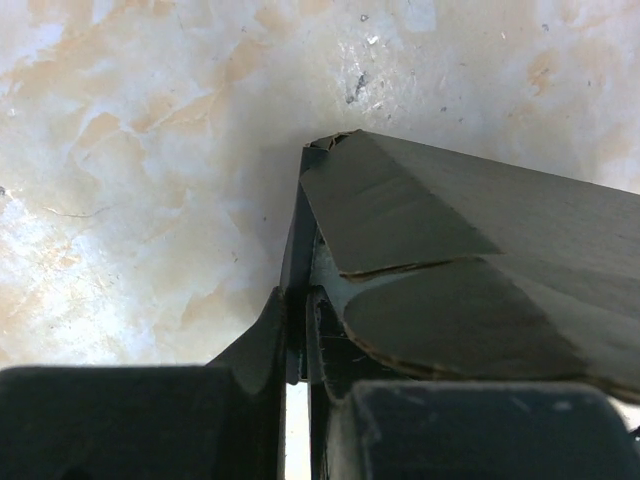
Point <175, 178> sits 14.3cm from the camera.
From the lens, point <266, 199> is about 15.3cm away.
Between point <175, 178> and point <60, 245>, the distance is 4.4cm.
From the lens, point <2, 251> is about 13.5cm away.
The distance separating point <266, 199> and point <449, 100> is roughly 7.6cm.
